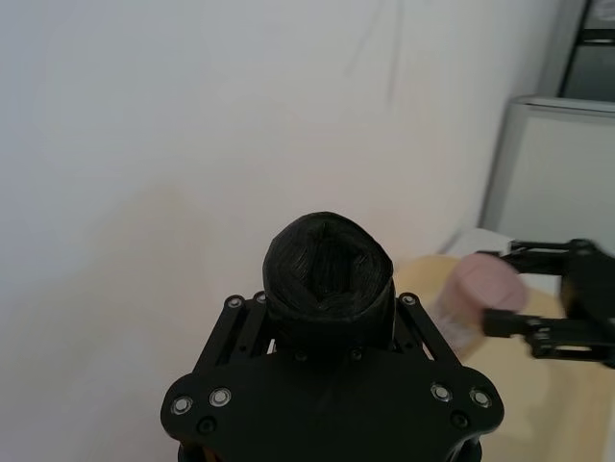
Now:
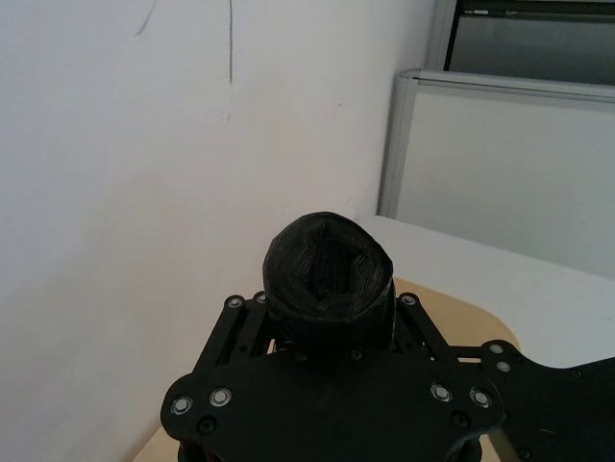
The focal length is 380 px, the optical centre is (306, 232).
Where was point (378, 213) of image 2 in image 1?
[480, 226]
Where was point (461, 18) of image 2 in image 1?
[580, 48]
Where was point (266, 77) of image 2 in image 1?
[411, 105]
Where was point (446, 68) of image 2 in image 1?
[561, 95]
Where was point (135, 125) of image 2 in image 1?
[336, 137]
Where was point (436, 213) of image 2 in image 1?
[540, 231]
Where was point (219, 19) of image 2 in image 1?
[389, 67]
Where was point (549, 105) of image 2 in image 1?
out of view
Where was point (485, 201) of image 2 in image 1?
[594, 223]
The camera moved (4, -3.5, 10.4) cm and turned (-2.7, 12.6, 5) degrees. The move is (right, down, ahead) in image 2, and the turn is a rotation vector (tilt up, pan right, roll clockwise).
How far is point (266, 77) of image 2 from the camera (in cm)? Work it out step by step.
Match in image 1: (411, 105)
Lens distortion: small
Without the rotation = (411, 105) rotated by (2.7, -12.6, -5) degrees = (314, 84)
Shift in x = 314 - 266 = 48 px
Pixels from centre = 314 - 306 = 8 px
Depth = (focal length × move right - pixels from centre × move ahead) / shift = (380 × 4 - 8 × 10.4) / 48 = (1520 - 83.2) / 48 = 1436.8 / 48 = 29.9 cm
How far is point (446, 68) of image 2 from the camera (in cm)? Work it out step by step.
Match in image 1: (561, 95)
Lens distortion: small
Without the rotation = (561, 95) rotated by (2.7, -12.6, -5) degrees = (445, 74)
Shift in y = 74 - 68 = 6 px, too small to triangulate
Depth ≈ 77.6 cm
